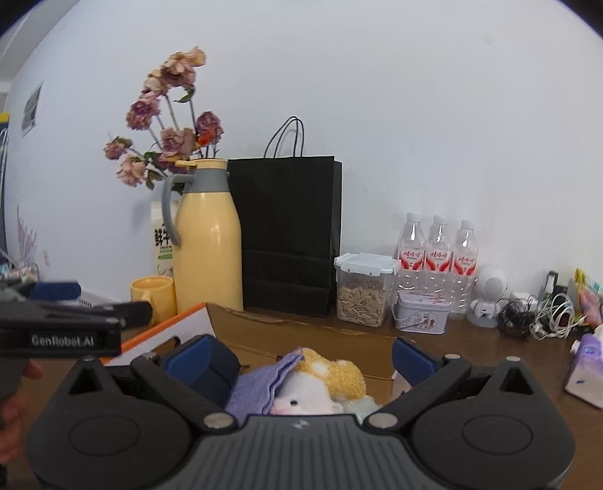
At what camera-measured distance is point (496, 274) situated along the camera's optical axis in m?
0.513

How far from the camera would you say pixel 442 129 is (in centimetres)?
52.1

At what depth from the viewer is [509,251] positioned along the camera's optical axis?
53.8 cm

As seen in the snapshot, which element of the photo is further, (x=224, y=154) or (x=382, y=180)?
(x=224, y=154)

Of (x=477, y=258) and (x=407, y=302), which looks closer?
(x=407, y=302)

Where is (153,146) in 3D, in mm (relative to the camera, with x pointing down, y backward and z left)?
(-399, -732, 471)

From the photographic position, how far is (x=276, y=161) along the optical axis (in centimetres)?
55.0

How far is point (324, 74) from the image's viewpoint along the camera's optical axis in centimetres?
55.9

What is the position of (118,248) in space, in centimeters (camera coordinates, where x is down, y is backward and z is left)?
(-8.7, -88.1, 68.1)

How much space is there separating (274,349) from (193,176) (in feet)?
1.084

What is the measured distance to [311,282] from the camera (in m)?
0.575

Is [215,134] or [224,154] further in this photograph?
[224,154]

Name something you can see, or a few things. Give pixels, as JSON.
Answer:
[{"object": "purple cloth", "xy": [260, 385]}, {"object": "tissue pack", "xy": [584, 369]}]

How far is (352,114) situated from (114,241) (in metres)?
0.917

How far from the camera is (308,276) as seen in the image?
0.574m

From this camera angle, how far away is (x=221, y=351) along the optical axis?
34.1 cm

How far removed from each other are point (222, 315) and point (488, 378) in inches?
16.21

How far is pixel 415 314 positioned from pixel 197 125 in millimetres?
575
